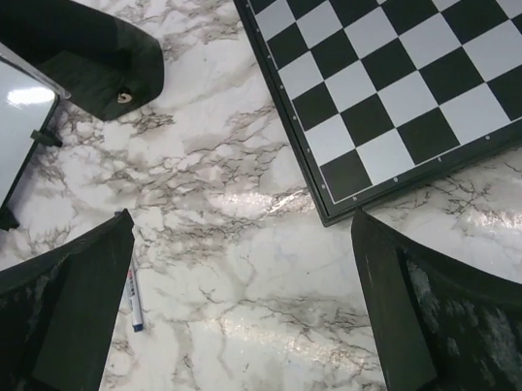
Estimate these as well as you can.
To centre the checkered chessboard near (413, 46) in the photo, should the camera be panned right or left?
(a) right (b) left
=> (a) right
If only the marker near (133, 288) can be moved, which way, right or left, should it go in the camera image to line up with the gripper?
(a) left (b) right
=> (b) right
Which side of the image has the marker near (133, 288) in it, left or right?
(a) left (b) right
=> (a) left
